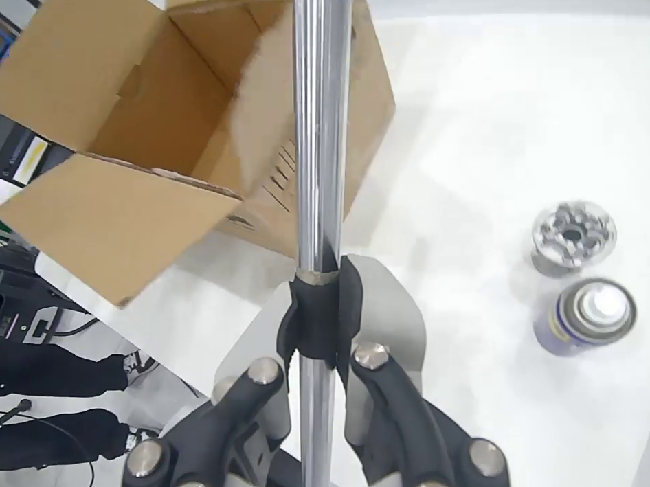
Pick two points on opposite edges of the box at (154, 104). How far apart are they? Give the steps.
Real size ≈ 47.0 cm
Edges: (6, 115), (390, 88)
Size in pixels = √((390 - 6)² + (115 - 88)²) = 385 px
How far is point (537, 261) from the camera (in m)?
0.316
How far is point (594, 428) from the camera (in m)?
0.265
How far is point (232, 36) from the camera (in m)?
0.419
